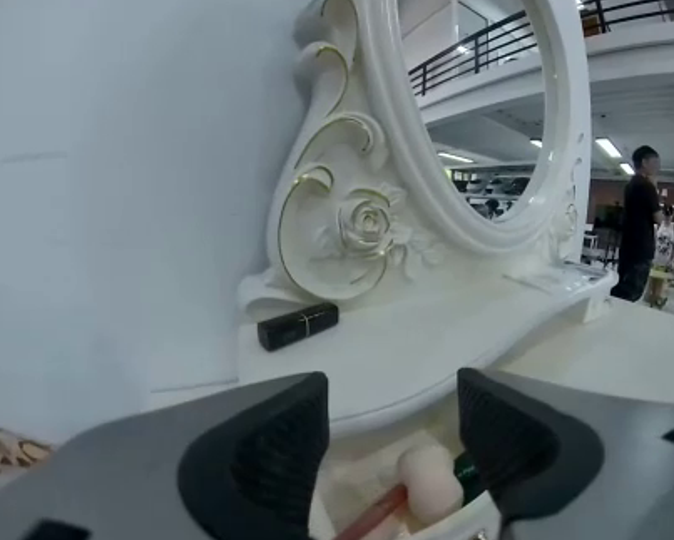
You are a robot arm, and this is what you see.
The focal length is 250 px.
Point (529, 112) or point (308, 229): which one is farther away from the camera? Point (529, 112) is further.
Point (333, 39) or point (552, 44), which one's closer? point (333, 39)
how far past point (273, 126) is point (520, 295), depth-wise Close to 0.096 m.
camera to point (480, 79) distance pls It's 2.671 m away.
